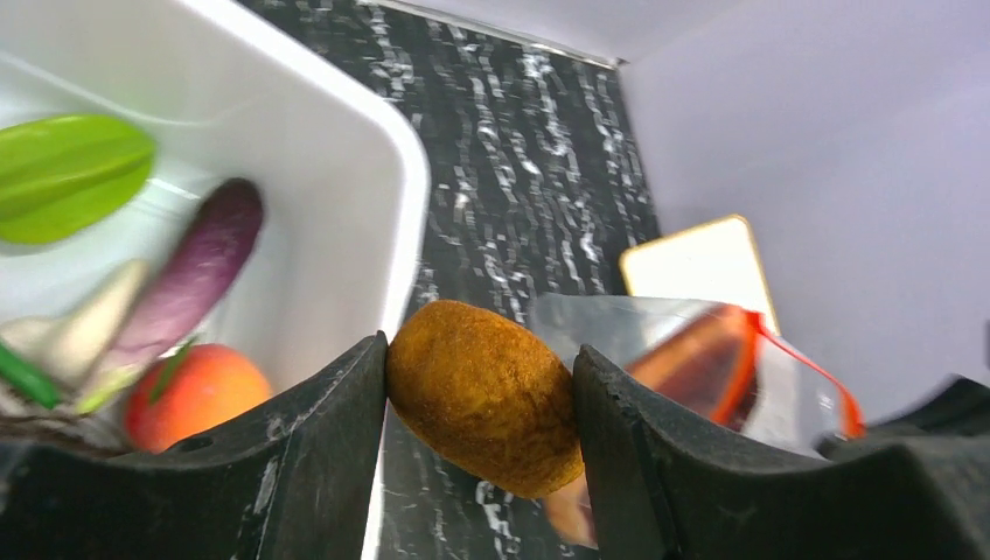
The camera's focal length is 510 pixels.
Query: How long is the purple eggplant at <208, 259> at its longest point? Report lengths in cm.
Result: About 14.9 centimetres.
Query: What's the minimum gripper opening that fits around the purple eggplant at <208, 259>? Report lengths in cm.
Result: Something like 3.4 centimetres.
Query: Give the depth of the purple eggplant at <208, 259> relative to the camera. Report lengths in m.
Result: Roughly 0.305 metres.
